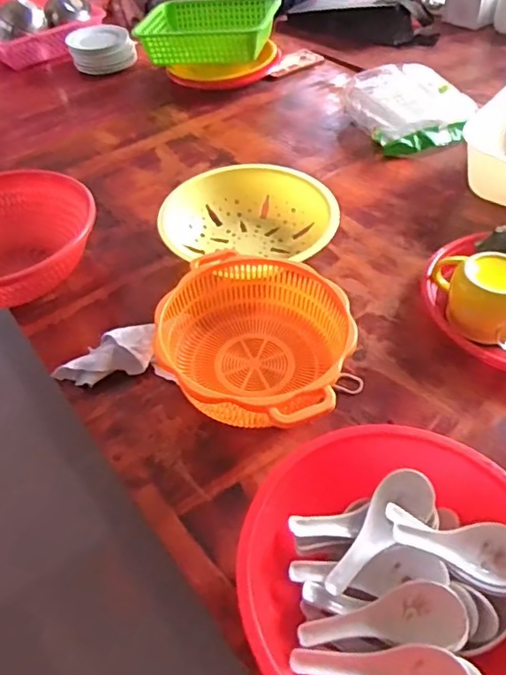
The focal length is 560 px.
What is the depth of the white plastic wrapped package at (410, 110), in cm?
106.5
